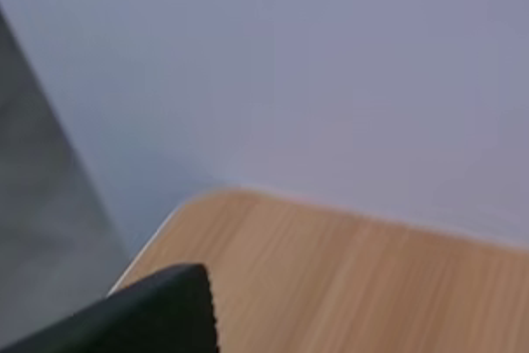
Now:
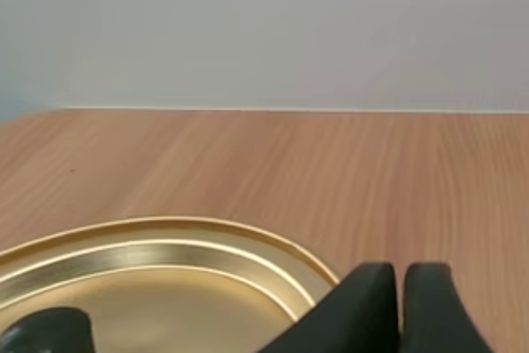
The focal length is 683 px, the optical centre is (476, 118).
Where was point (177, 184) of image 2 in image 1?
[401, 254]
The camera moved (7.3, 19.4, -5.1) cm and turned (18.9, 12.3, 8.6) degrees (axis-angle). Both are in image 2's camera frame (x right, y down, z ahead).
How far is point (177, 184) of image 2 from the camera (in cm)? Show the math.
Same point in image 1: (401, 254)
Lens distortion: small
With the camera's turn undone = (401, 254) rotated by (-18.9, -12.3, -8.6) degrees = (269, 554)
Parallax in y = 554 − 184 = 370 px
Pixels from centre = 554 − 118 = 436 px
Depth = (focal length × move down − pixels from centre × move ahead) ÷ parallax = (683 × 19.4 − 436 × (-5.1)) ÷ 370 = (13250.2 − (-2223.6)) ÷ 370 = 15473.8 ÷ 370 = 41.8 cm
